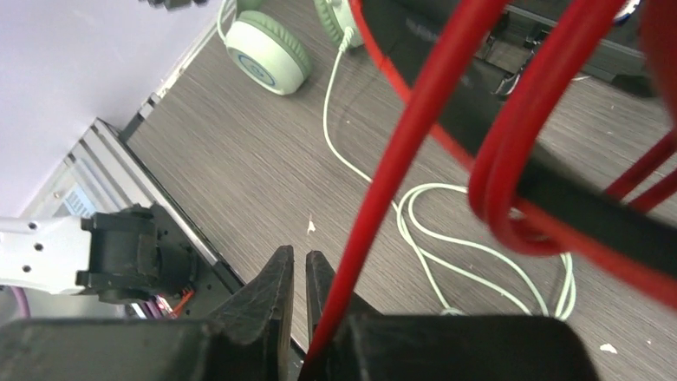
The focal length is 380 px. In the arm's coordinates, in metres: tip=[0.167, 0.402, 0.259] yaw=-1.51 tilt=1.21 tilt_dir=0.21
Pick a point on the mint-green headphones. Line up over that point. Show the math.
Mint-green headphones: at (267, 52)
Where the gripper would land: (397, 302)
Gap right in the picture ≈ -0.098 m
Gap up in the picture ≈ 0.250 m
Picture right, in the arm's axes = (cos(yaw), sin(yaw)) = (cos(-1.51), sin(-1.51)) = (0.061, -0.998)
Picture up, in the arm's axes = (-sin(yaw), cos(yaw)) = (0.998, 0.061)
Move = gap right · picture right + gap up · picture up = -0.098 · (0.061, -0.998) + 0.250 · (0.998, 0.061) = (0.244, 0.113) m
Goal = tip + move = (0.167, 0.402) + (0.244, 0.113) = (0.411, 0.515) m
Distance to move = √(0.244² + 0.113²) = 0.269 m
Lined up already (within 0.02 m)? 0.269 ≥ 0.02, so no
